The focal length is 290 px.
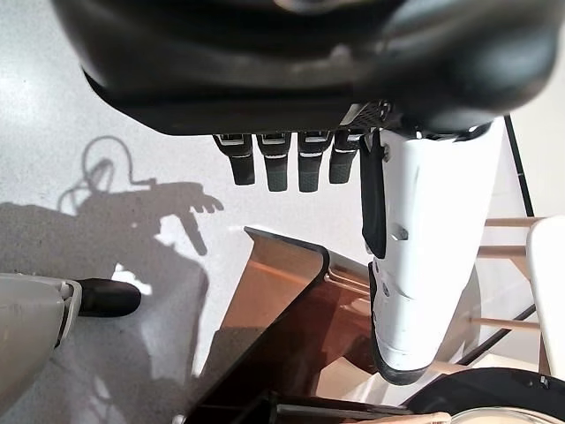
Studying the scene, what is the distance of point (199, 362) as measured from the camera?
1.700 ft

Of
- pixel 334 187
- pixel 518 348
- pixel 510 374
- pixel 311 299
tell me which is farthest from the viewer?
pixel 518 348

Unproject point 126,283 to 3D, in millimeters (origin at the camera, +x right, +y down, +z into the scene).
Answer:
(-263, 121, 459)

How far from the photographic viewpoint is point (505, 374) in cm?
45.8

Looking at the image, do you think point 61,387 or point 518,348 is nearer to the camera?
point 61,387

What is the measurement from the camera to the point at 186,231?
530 millimetres

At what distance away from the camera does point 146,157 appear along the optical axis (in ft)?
1.67

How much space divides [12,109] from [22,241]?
201mm

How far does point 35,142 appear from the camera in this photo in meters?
0.44

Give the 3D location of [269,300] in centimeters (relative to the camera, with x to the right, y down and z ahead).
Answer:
(-4.2, 18.9, 58.3)

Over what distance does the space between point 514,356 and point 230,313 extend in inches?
40.38

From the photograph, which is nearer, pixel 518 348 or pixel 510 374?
pixel 510 374

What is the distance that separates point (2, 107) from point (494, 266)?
4.732ft

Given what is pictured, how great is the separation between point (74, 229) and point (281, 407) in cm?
40.5

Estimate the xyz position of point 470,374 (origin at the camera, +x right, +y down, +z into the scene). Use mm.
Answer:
(314, 288, 495)

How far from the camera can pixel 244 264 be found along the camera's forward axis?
572mm

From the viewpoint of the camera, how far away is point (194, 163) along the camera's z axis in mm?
547

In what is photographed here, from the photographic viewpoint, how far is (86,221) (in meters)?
0.46

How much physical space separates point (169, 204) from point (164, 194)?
1.9 cm

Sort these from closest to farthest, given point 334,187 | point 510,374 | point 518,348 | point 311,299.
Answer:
1. point 311,299
2. point 510,374
3. point 334,187
4. point 518,348

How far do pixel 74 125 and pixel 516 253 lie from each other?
2.654 ft

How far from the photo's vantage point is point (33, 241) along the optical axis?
425mm

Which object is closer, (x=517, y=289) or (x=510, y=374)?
(x=510, y=374)
